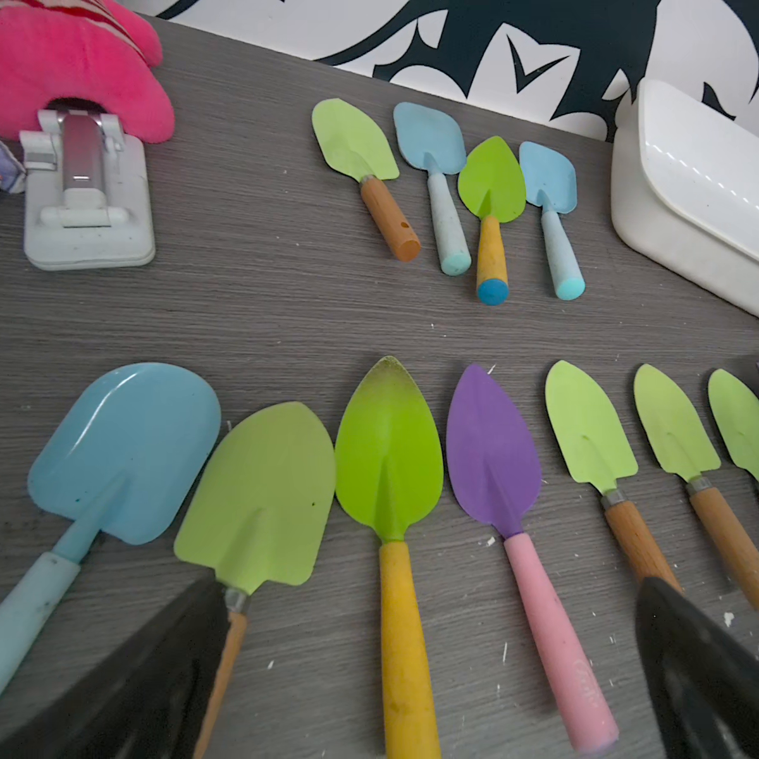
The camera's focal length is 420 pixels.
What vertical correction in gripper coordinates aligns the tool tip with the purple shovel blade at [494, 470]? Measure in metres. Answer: The TCP, moving up or down in the tool frame to center on the purple shovel blade at [494, 470], needs to go 0.103 m down.
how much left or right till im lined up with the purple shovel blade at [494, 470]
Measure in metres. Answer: Taken left-right from the claw, the purple shovel blade at [494, 470] is located 0.051 m right.
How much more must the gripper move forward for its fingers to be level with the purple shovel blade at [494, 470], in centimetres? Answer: The gripper's remaining advance to be level with the purple shovel blade at [494, 470] is 16.7 cm.
